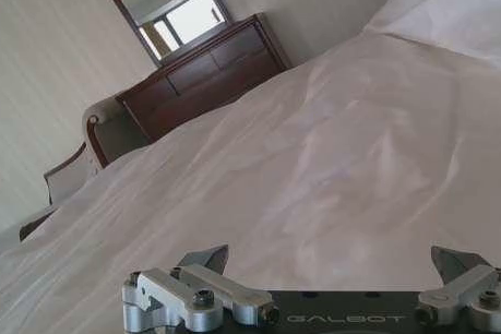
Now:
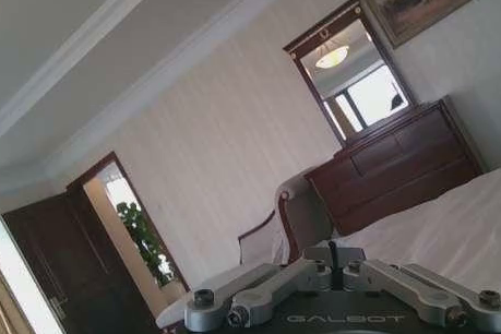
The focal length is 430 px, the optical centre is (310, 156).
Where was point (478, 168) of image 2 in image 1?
hidden
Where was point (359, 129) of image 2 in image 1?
[176, 49]
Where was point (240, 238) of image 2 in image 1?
[47, 176]
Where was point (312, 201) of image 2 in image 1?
[127, 125]
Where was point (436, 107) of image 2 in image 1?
[250, 23]
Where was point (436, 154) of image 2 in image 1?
[252, 70]
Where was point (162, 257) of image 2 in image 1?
out of view
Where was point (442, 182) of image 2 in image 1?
hidden
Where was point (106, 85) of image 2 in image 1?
out of view
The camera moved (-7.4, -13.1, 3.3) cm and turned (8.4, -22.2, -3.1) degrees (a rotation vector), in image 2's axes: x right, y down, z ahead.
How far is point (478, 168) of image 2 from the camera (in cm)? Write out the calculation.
In image 1: hidden, so can't triangulate
Estimated depth ≈ 280.2 cm
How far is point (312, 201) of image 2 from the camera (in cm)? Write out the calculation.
In image 1: (127, 125)
Lens distortion: small
Corrected for the turn = (127, 125) rotated by (-8.4, 22.2, 3.1) degrees = (304, 184)
Disparity in y = 184 - 201 = -17 px
Pixels from centre = 184 - 156 = 28 px
Depth = (focal length · move down - pixels from centre · move ahead) / disparity = (430 · (-13.1) - 28 · 3.3) / (-17) = (-5633 - 92.4) / (-17) = -5725.4 / (-17) = 336.8 cm
